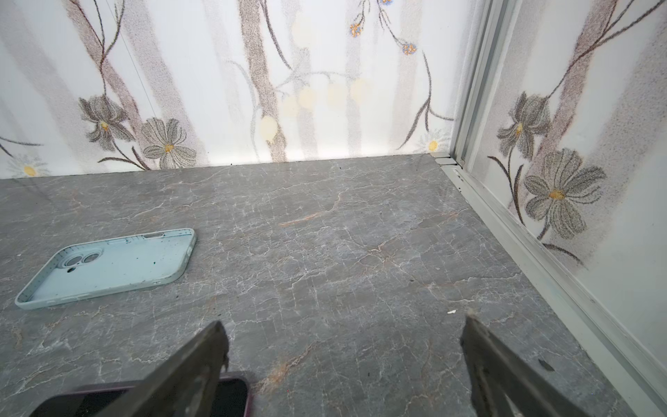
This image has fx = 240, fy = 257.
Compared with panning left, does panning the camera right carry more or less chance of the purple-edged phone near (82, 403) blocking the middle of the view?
Less
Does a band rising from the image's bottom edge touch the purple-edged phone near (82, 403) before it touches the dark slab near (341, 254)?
Yes
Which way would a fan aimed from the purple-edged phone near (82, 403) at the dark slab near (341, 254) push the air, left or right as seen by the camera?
Right
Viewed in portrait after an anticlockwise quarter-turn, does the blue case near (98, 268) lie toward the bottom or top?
Bottom
